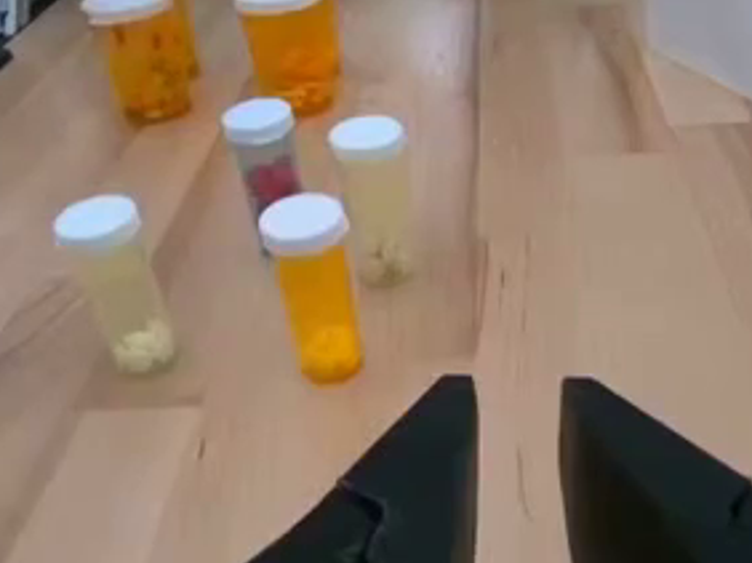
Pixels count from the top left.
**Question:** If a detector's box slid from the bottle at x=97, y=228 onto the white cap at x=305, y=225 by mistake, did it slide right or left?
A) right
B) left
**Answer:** A)

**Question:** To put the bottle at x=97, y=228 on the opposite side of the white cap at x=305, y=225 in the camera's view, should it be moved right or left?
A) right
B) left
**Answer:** A)

